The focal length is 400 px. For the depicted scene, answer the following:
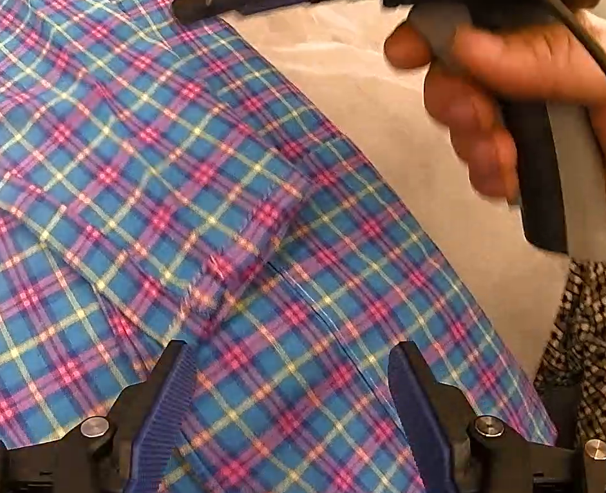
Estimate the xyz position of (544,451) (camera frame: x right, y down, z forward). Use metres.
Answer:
(0.053, 0.045, 0.067)

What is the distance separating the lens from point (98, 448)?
0.214 feet

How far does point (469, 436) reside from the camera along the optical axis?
0.235 feet

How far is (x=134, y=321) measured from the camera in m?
0.145

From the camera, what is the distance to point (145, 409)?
0.080m

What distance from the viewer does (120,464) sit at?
64mm

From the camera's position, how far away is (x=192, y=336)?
15.0 centimetres

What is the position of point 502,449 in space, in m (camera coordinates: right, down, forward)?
(0.040, 0.041, 0.065)

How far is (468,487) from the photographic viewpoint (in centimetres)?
6.1

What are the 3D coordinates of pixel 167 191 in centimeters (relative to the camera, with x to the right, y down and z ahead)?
(-5.9, -2.4, 16.6)

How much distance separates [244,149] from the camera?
179 millimetres

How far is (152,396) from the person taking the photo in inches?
3.37
